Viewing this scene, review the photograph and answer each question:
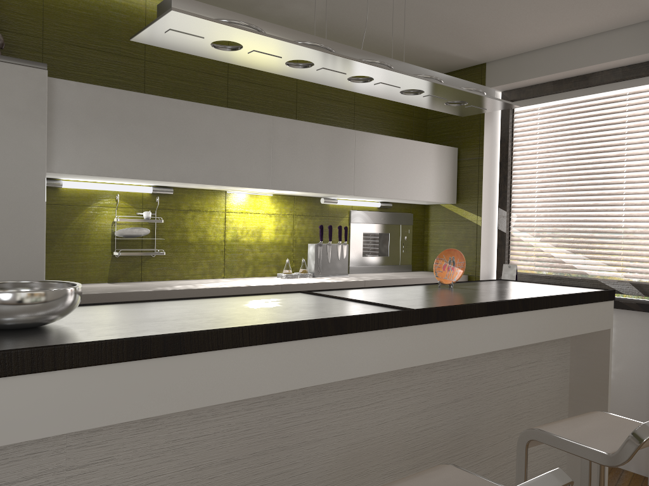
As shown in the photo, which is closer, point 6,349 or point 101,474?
point 6,349

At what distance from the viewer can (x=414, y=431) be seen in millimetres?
2233

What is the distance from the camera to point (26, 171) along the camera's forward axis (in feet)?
7.78

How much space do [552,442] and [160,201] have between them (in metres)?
2.36

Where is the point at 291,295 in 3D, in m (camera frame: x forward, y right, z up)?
(2.29, -0.14, -0.21)

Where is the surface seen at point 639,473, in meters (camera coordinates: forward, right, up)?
(3.31, 1.86, -1.36)

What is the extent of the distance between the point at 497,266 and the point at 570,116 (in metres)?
9.52

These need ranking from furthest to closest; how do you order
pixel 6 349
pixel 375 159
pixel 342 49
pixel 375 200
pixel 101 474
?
pixel 375 200, pixel 375 159, pixel 342 49, pixel 101 474, pixel 6 349

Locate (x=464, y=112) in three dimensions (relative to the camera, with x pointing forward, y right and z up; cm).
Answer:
(272, 68, 63)

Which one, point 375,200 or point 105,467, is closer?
point 105,467

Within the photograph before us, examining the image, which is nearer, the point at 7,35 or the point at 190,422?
the point at 190,422

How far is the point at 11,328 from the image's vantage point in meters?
1.37

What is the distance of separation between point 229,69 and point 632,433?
2.86 metres

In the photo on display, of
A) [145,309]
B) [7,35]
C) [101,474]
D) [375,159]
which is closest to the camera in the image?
[101,474]

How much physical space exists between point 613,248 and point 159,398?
10.6 ft

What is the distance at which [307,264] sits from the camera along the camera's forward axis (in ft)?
12.5

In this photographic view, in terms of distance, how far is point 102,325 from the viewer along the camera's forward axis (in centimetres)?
149

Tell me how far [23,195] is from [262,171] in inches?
50.7

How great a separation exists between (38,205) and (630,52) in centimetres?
335

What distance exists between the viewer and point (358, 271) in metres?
4.17

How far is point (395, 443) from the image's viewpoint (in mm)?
2165

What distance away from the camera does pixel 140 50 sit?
312cm

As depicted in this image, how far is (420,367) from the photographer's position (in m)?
2.24
